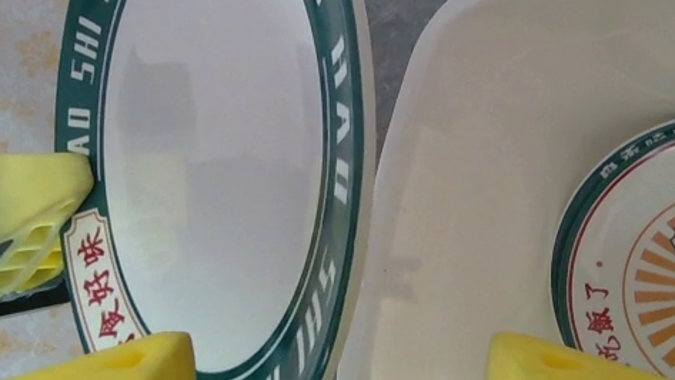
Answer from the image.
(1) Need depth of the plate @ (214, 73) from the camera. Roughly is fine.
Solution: 7 inches
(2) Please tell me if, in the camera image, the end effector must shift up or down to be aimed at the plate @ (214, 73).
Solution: Up
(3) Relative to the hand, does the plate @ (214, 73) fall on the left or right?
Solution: Left
